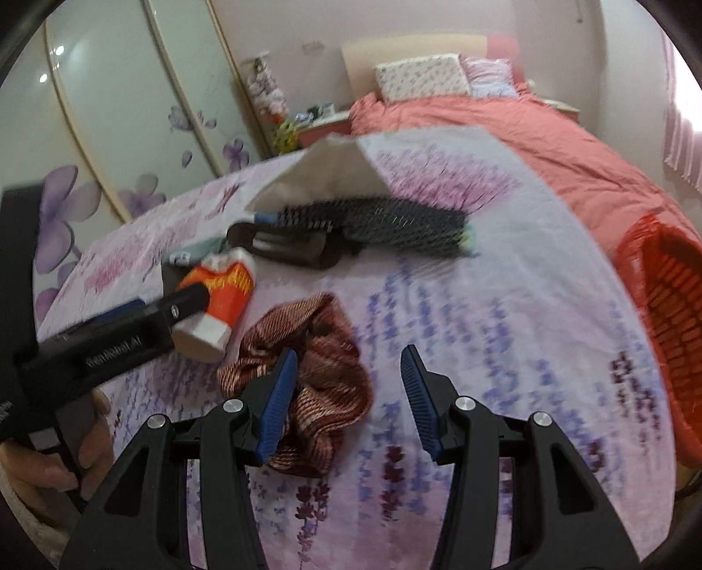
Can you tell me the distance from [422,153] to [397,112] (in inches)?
54.90

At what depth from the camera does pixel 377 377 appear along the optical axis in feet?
0.450

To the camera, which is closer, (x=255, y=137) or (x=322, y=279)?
(x=322, y=279)

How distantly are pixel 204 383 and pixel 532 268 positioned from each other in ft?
0.785

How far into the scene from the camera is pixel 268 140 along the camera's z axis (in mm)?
2007

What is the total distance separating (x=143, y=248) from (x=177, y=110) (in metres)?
1.341

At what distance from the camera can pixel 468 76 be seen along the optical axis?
1417mm

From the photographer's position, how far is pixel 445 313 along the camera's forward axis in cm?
15.3

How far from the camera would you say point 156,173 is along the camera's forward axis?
98.1 cm

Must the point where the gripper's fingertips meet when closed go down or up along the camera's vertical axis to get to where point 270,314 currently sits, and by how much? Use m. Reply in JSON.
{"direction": "up", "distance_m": 0.022}

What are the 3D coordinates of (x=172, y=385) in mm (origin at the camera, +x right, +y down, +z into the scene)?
(-134, 75, 159)

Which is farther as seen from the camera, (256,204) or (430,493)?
(256,204)

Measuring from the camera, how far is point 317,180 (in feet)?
0.640

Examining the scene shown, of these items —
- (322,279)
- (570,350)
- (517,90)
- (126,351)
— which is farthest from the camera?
(517,90)

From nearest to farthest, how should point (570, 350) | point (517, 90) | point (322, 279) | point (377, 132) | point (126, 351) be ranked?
point (126, 351), point (570, 350), point (322, 279), point (377, 132), point (517, 90)

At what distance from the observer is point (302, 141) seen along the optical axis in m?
1.794

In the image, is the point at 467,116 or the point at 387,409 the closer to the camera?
the point at 387,409

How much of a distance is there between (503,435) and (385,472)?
6.6cm

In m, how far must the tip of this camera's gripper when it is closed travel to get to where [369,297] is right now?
0.055

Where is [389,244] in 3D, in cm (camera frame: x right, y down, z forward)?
(2.9, -3.2, 20.4)

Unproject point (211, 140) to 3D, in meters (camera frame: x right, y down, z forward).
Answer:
(-0.889, -0.915, 1.361)

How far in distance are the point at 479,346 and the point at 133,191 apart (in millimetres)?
1329

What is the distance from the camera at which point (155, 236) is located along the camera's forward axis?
0.367m

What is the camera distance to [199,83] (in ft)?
3.832

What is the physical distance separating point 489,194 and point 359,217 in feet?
0.432

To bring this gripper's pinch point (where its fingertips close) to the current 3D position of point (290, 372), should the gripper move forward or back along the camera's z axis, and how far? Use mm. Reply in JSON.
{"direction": "back", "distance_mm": 27}

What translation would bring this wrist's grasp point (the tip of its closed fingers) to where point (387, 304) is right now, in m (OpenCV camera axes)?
(0.021, -0.025, 0.039)
